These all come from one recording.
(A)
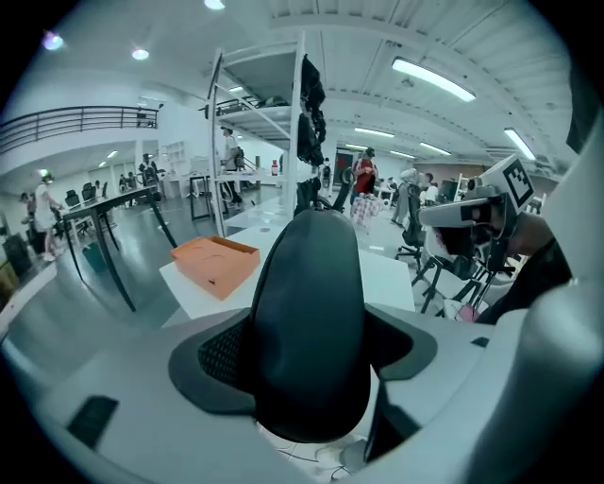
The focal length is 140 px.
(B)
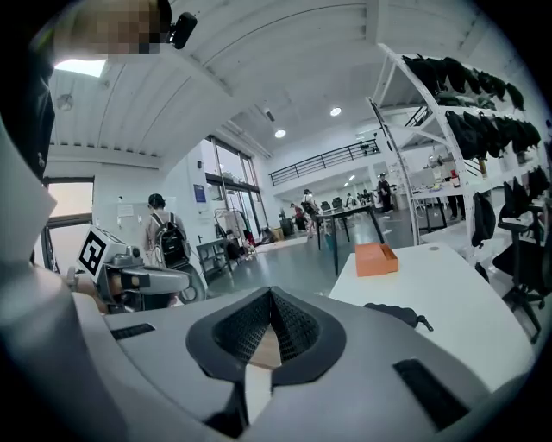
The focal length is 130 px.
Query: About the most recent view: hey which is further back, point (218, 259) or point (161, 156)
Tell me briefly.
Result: Between point (218, 259) and point (161, 156), the one lying at greater depth is point (218, 259).
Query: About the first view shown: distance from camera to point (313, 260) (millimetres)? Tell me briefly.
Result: The distance between the lens and point (313, 260) is 99mm.
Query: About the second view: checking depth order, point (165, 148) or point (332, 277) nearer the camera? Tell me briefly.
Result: In the comparison between point (165, 148) and point (332, 277), the closer to the camera is point (332, 277).
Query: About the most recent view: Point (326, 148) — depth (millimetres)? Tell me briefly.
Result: In camera coordinates, point (326, 148) has a depth of 5669mm.
